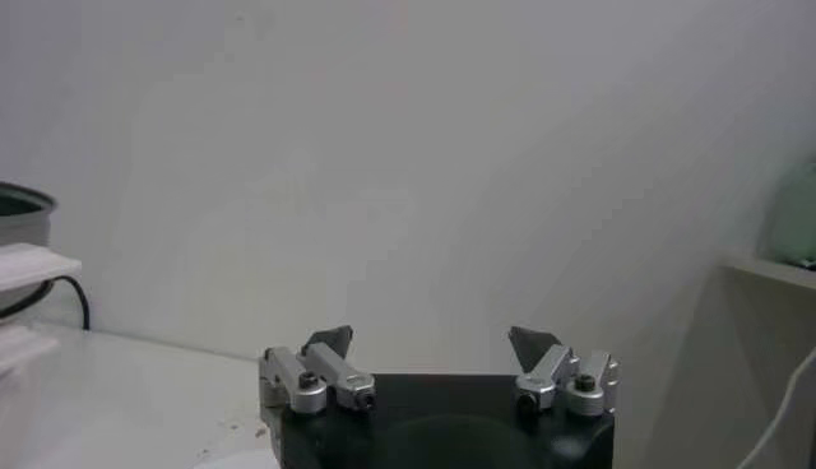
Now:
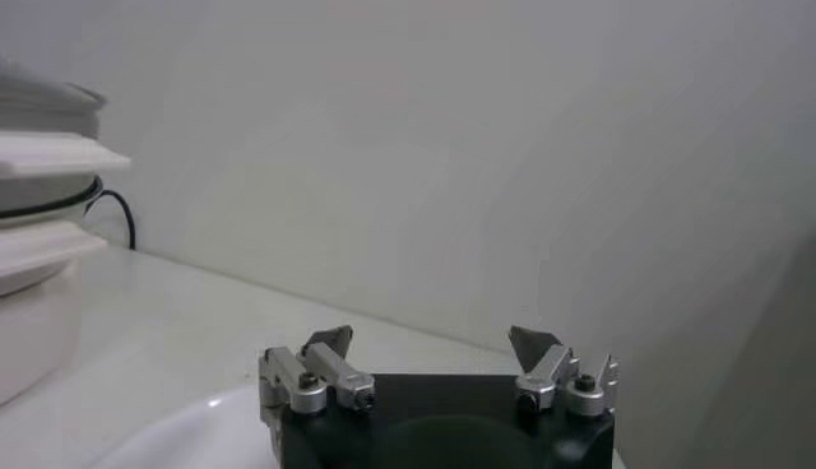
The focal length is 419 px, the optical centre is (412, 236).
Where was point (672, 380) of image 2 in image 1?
[616, 403]
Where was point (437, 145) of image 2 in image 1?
[379, 208]
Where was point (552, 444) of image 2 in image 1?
on the gripper
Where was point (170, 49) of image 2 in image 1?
[119, 136]
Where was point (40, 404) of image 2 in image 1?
out of view
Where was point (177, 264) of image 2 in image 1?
[135, 341]
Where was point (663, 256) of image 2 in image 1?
[592, 290]
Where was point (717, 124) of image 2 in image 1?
[619, 171]
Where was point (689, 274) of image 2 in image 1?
[616, 304]
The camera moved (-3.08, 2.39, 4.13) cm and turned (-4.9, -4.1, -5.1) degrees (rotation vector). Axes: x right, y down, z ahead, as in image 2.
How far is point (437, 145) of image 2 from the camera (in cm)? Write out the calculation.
In image 1: (379, 208)
Lens distortion: small
Corrected for the turn = (379, 208) rotated by (4.9, 4.1, 5.1) degrees = (413, 170)
Shift in y = 170 - 145 = 25 px
Pixels from centre = 170 - 236 = -66 px
Depth = (focal length * move down - pixels from centre * move ahead) / shift = (419 * 2.39 - (-66) * 4.13) / 25 = (1001.41 - (-272.58)) / 25 = 1273.99 / 25 = 51.0 cm
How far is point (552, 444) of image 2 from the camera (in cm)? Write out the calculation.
In image 1: it moves with the camera, so can't triangulate
Depth ≈ 12.7 cm
